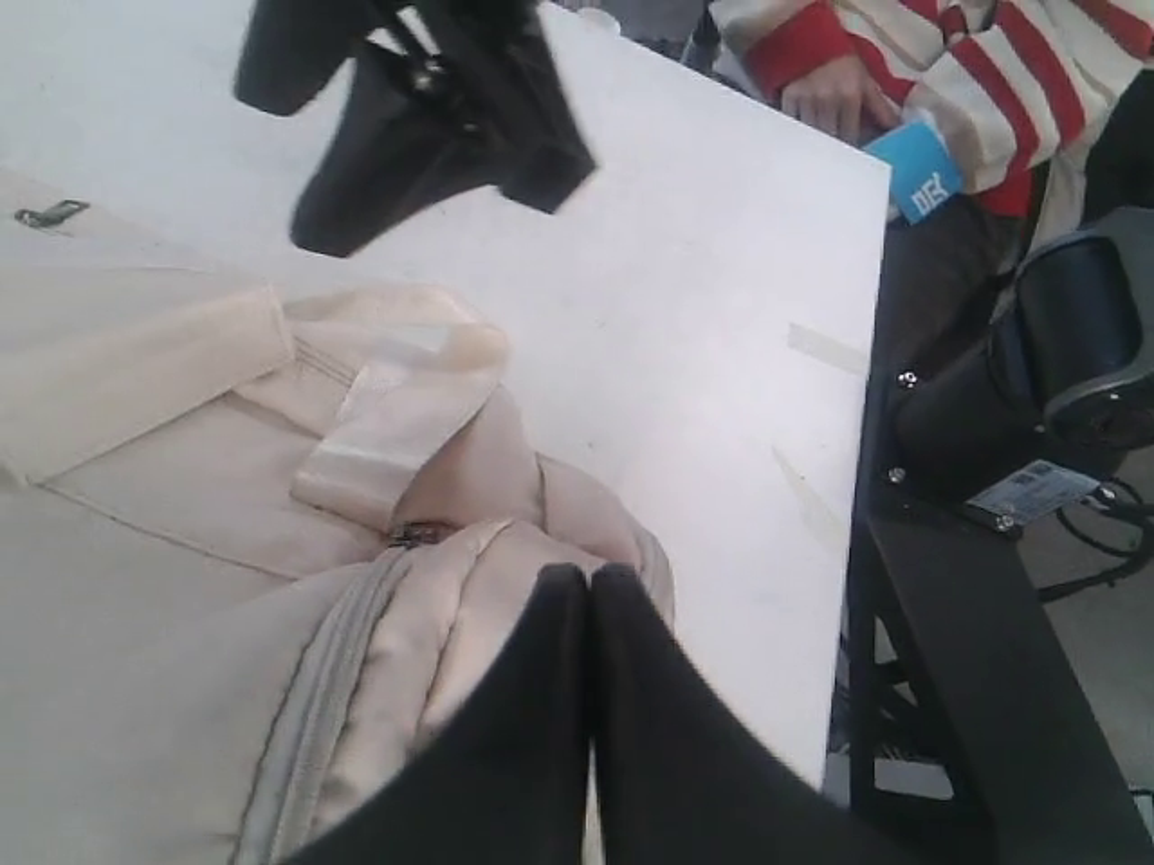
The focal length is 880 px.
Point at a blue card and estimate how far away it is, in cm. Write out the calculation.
Position in the image: (924, 177)
Edge pixels: (895, 129), (935, 207)
Size in pixels = sqrt((935 - 895)**2 + (207 - 129)**2) = 88 px
Physical size ~ 8.2 cm
Distance from the camera = focal length * physical size / size in pixels = 880 * 8.2 / 88 = 82.0 cm
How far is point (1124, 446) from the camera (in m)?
0.402
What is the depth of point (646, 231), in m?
0.543
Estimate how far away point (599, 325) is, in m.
0.496
